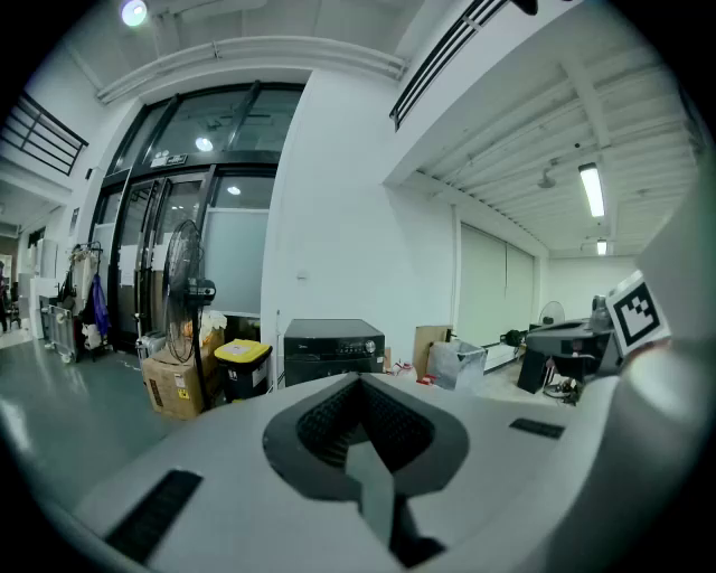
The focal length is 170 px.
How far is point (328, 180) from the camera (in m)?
1.613
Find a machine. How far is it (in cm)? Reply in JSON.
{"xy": [332, 348], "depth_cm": 90.1}
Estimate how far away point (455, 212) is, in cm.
209.1
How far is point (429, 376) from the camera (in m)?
1.317
